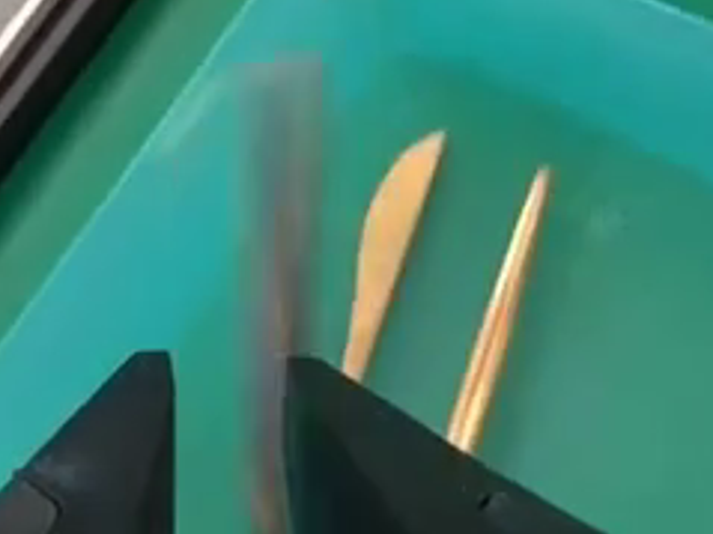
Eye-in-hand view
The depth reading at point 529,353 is 27.8 centimeters.
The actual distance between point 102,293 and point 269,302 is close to 5.5 centimeters.
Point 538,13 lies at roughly 26.1 centimeters from the camera.
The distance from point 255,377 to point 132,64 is 11.9 centimeters.
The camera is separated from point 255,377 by 28.8 centimeters.
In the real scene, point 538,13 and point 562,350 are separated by 8.9 centimeters, point to point.
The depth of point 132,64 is 32.6 centimeters.
